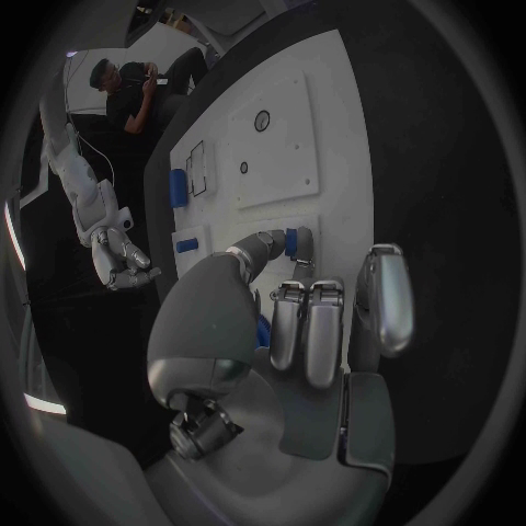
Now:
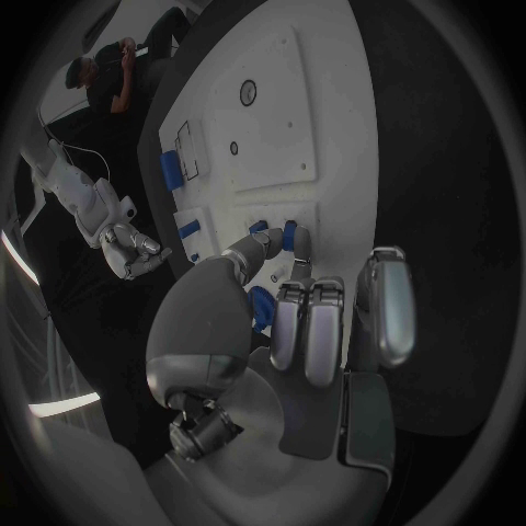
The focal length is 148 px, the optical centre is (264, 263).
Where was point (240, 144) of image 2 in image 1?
[250, 163]
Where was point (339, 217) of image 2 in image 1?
[339, 228]
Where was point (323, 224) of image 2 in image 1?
[324, 236]
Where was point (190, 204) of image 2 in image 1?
[190, 224]
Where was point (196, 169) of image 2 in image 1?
[204, 185]
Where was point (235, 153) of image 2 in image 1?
[244, 172]
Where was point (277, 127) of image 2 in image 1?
[286, 149]
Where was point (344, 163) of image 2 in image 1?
[343, 179]
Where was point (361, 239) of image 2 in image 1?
[360, 247]
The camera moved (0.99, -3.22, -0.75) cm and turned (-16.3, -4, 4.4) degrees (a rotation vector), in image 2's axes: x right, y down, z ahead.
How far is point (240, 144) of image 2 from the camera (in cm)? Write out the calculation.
In image 1: (250, 163)
Lens distortion: too large to triangulate
Depth by eye ≈ 13.0 cm
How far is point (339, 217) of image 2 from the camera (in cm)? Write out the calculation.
In image 1: (339, 228)
Lens distortion: too large to triangulate
Depth by eye ≈ 11.2 cm
